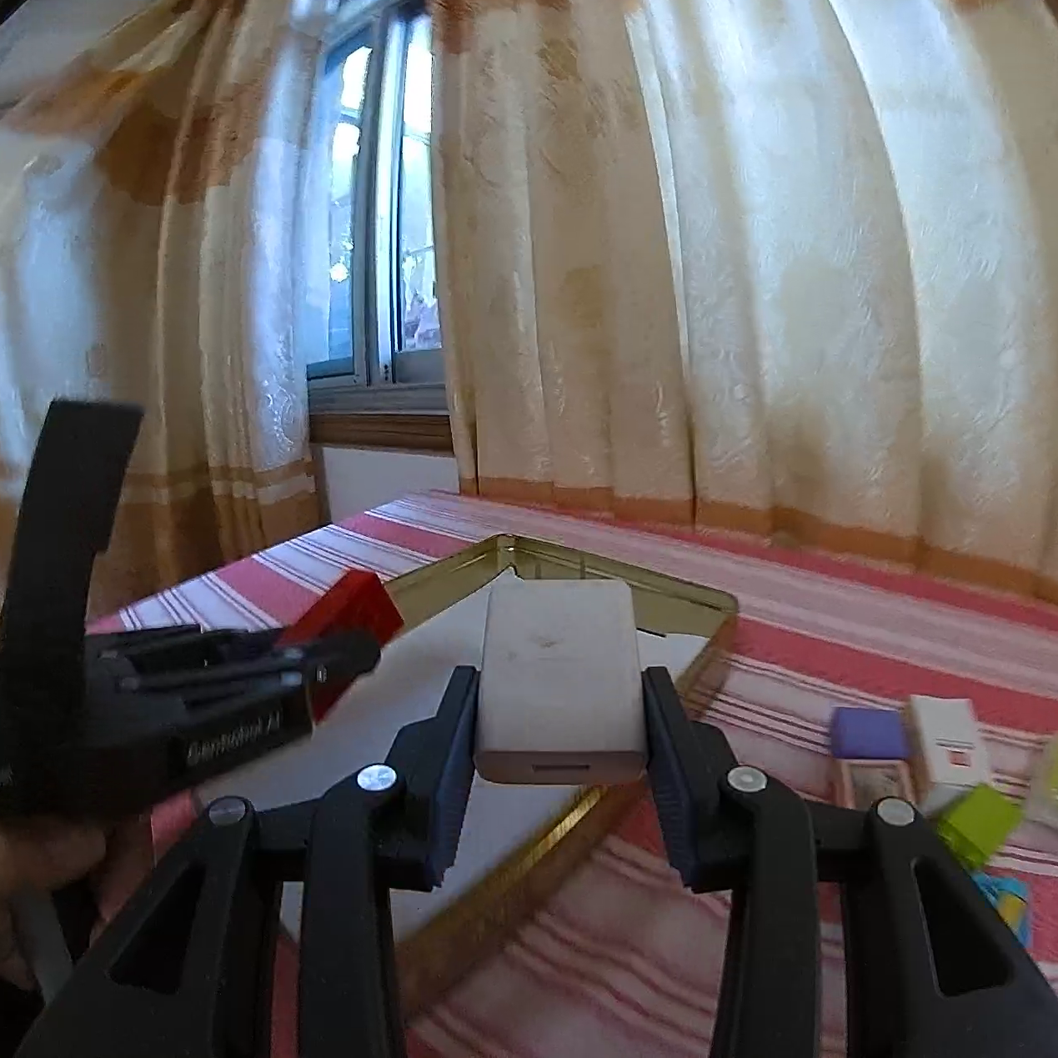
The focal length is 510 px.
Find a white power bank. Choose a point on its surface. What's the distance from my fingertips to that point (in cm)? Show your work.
Where the fingertips would meet: pixel (562, 691), depth ≈ 12.9 cm
White power bank: pixel (560, 674), depth ≈ 11.0 cm
Forward = object depth - fingertip depth = 11.0 - 12.9 = -1.9 cm
Right of the fingertips ≈ -0.1 cm
Down from the fingertips ≈ -1.0 cm
Straight-line distance = √(forward² + right² + down²) = √((-1.9)² + (-0.1)² + (-1.0)²) = 2.1 cm
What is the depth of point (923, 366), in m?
0.369
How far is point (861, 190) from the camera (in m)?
0.313
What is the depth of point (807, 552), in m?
0.492
